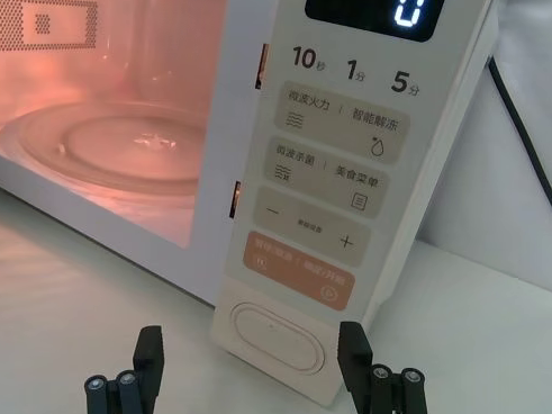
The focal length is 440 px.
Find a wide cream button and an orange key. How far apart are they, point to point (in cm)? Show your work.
Wide cream button: pixel (278, 338), depth ≈ 24.6 cm
Orange key: pixel (298, 266), depth ≈ 22.5 cm
Difference across the image ≈ 4.4 cm
Depth difference = 24.6 − 22.5 = 2.1 cm
Total distance = √(difference across the image² + depth difference²) = √(4.4² + 2.1²) = 4.9 cm
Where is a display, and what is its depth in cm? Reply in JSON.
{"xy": [377, 0], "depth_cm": 17.2}
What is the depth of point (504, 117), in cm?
42.2
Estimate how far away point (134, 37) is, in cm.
59.5
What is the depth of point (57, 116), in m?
0.488
